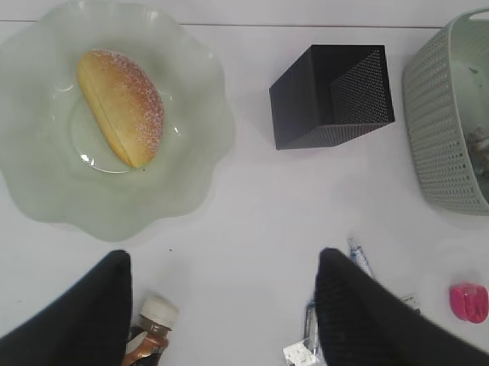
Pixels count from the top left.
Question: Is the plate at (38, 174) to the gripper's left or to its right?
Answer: The lateral correction needed for the plate at (38, 174) is to the left.

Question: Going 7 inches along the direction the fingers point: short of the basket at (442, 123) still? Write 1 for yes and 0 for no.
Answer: 1

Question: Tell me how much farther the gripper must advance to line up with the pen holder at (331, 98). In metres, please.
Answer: In the gripper's forward direction, the gap from the tips to the pen holder at (331, 98) measures 0.363 metres.

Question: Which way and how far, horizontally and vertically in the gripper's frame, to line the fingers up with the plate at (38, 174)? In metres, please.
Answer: The sideways and vertical offset from the gripper's axis to the plate at (38, 174) is 0.162 metres left and 0.066 metres down.

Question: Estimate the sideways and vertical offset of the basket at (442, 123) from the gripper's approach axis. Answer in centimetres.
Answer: In the end effector's frame, pointing the fingers straight at the basket at (442, 123) calls for a shift of 22.2 centimetres right and 3.7 centimetres down.

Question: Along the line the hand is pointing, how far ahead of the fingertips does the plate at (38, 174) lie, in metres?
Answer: Along where the gripper points, the separation between its tips and the plate at (38, 174) is 0.246 metres.

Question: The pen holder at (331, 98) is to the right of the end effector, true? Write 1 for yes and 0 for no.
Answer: 1

